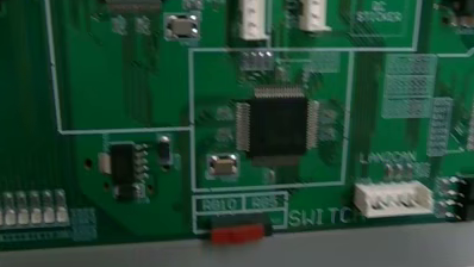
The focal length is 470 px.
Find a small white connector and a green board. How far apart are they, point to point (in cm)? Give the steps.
Small white connector: pixel (386, 199), depth ≈ 8.3 cm
Green board: pixel (392, 82), depth ≈ 7.9 cm
Difference in the image plane ≈ 2.0 cm
Depth difference = 8.3 − 7.9 = 0.4 cm
Distance = √(difference in the image plane² + depth difference²) = √(2.0² + 0.4²) = 2.0 cm
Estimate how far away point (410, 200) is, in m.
0.083
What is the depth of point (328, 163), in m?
0.081
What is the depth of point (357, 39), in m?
0.076
